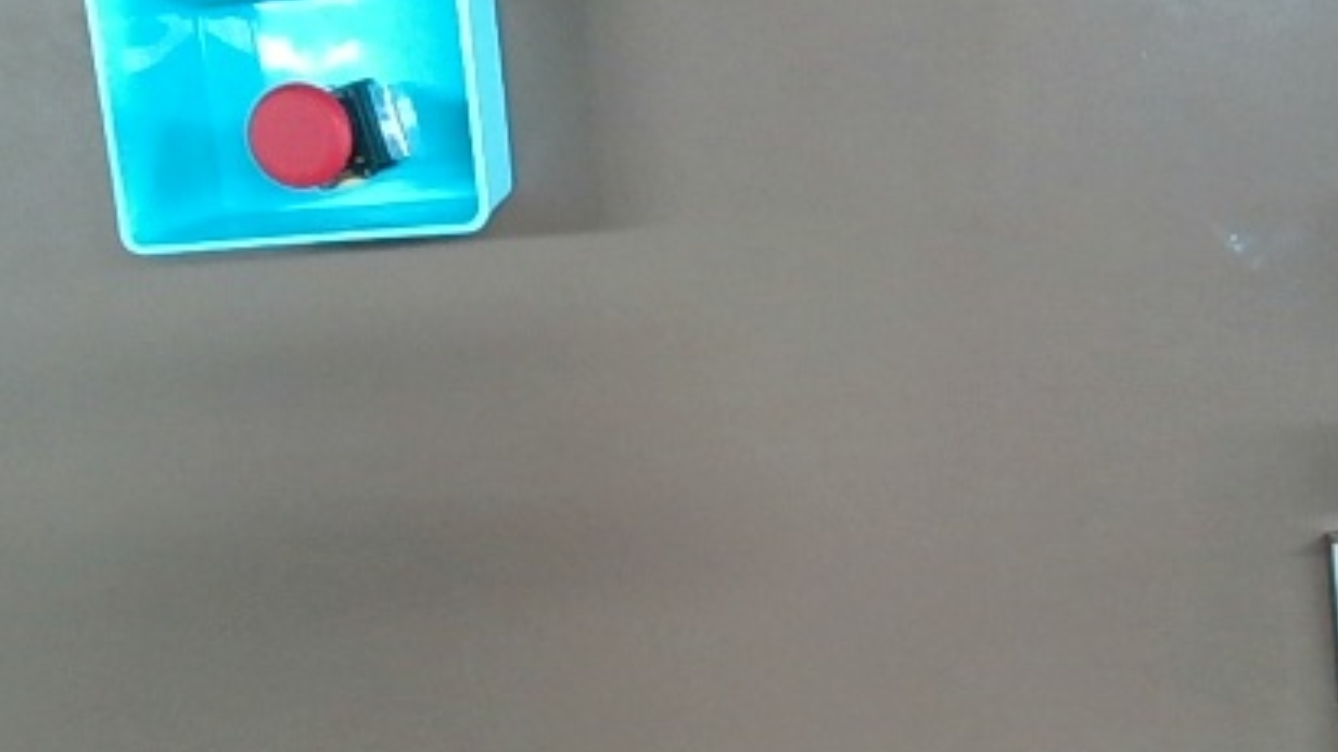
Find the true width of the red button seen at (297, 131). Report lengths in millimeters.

The red button seen at (297, 131): about 38mm.

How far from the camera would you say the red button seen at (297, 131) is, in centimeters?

About 46.2cm.

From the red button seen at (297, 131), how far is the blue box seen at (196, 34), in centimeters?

They're about 11.0cm apart.

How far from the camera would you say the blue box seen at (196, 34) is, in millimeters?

Depth: 532mm.

